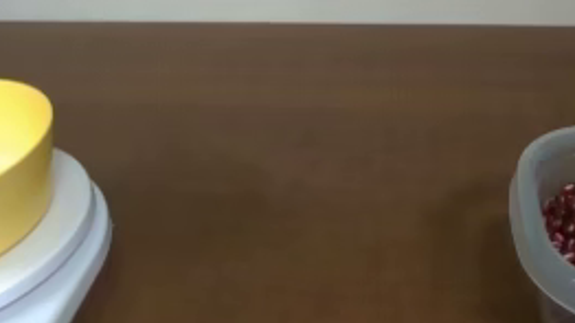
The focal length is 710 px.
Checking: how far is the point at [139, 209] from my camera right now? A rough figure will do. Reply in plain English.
About 43 centimeters.
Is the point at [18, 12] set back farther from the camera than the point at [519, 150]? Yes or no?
Yes.
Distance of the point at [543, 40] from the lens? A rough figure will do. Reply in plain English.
It's about 57 centimeters away.
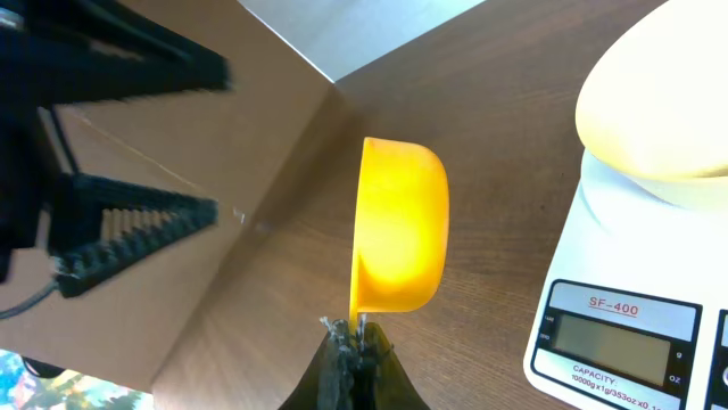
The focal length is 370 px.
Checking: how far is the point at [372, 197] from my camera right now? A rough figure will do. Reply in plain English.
About 10 centimeters.
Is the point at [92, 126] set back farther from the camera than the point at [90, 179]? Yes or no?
Yes.
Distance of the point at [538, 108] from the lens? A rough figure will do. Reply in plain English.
It's about 34 centimeters away.
